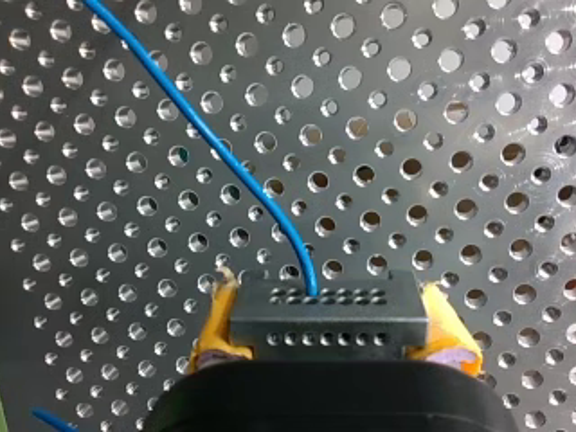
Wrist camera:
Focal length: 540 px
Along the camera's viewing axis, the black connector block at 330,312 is 109 millimetres out.
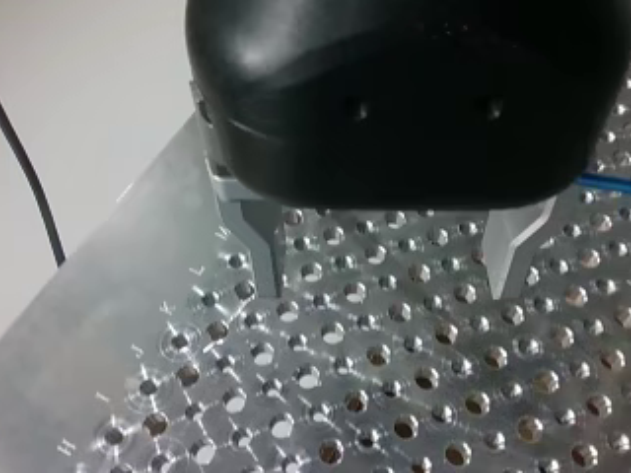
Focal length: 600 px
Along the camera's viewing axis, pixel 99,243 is 257 millimetres out.
